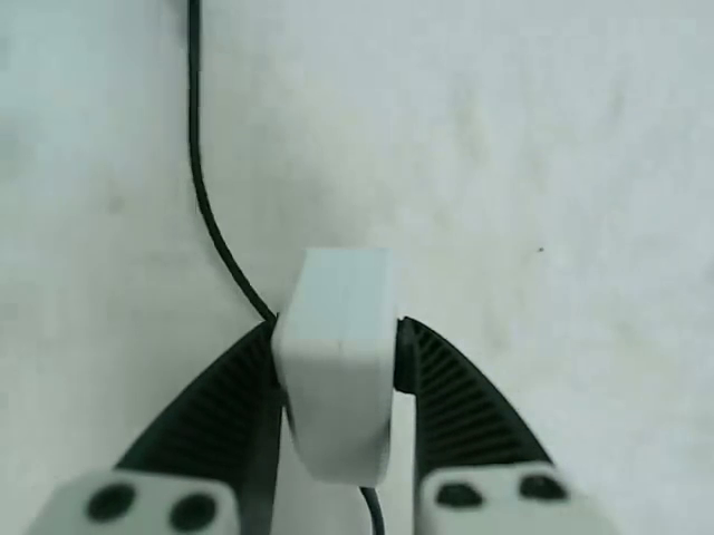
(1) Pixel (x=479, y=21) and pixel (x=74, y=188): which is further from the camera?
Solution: pixel (x=74, y=188)
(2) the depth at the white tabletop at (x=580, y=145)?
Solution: roughly 15.0 cm
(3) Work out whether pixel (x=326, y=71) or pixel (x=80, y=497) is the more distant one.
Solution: pixel (x=326, y=71)
